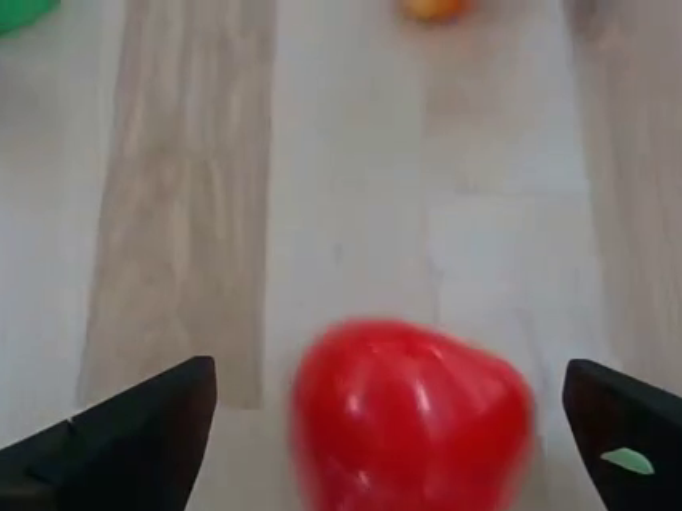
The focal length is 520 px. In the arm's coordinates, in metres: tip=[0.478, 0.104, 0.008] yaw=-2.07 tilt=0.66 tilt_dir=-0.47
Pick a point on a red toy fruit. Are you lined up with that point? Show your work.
Red toy fruit: pixel (410, 441)
Spot straight below the gripper: (393, 380)
Offset right in the picture ≈ 0.003 m
Offset up in the picture ≈ -0.013 m
Picture right, in the arm's axes = (cos(yaw), sin(yaw)) = (cos(-2.07), sin(-2.07)) = (-0.479, -0.878)
Picture up, in the arm's axes = (-sin(yaw), cos(yaw)) = (0.878, -0.479)
Move = offset right × picture right + offset up × picture up = 0.003 × (-0.479, -0.878) + (-0.013) × (0.878, -0.479) = (-0.013, 0.004) m
Target = tip + move = (0.478, 0.104) + (-0.013, 0.004) = (0.465, 0.108) m
Distance to move = √((-0.013)² + 0.004²) = 0.014 m
Lined up (within 0.02 m)? 0.014 < 0.02, so yes
